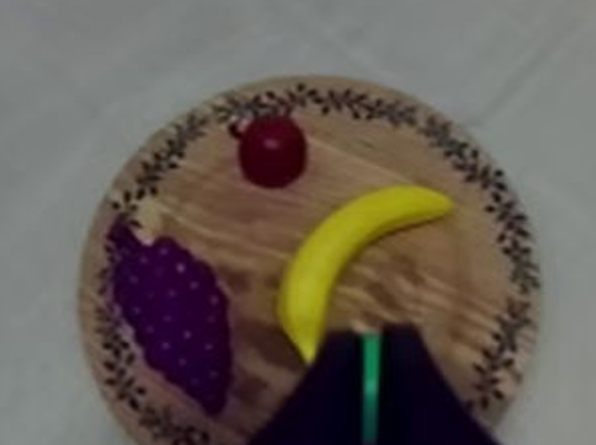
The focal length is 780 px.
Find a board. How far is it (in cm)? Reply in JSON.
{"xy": [492, 205], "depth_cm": 53.7}
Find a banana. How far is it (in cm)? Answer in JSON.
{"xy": [346, 253], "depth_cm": 49.3}
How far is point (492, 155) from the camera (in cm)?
56.4
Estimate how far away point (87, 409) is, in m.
0.461
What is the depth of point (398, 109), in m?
0.562
